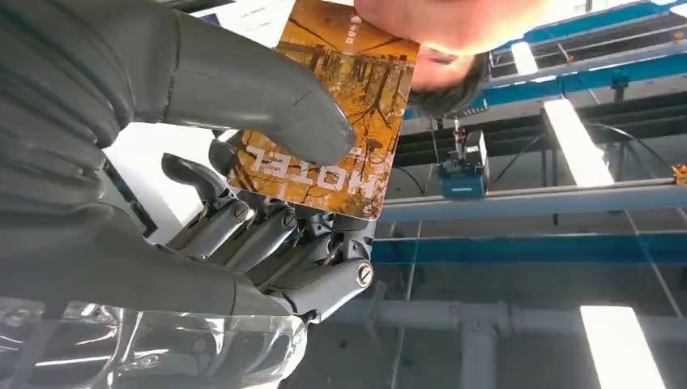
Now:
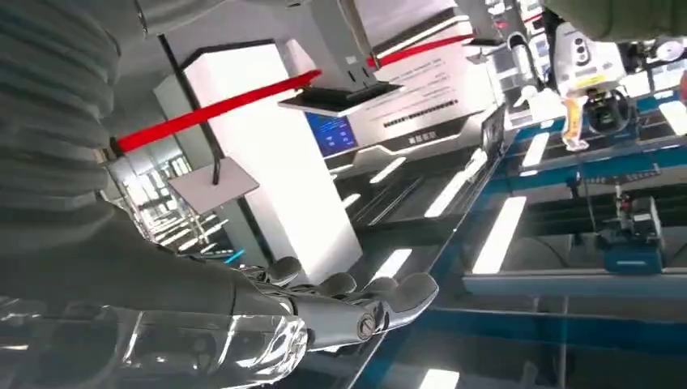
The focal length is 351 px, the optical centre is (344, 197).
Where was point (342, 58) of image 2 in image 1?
out of view
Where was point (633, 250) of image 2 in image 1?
[465, 178]
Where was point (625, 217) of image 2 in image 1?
[461, 149]
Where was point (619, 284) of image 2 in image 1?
[455, 208]
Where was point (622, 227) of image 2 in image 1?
[459, 158]
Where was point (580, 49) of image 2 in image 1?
out of view
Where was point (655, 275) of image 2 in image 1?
[479, 199]
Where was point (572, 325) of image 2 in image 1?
[419, 246]
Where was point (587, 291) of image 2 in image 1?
[433, 216]
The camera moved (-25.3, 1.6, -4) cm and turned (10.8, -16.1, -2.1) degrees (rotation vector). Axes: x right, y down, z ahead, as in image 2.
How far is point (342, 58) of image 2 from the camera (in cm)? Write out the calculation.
In image 1: out of view, so can't triangulate
Estimated depth ~ 131.8 cm
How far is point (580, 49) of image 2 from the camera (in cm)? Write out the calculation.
In image 1: out of view, so can't triangulate
Estimated depth ~ 159.3 cm
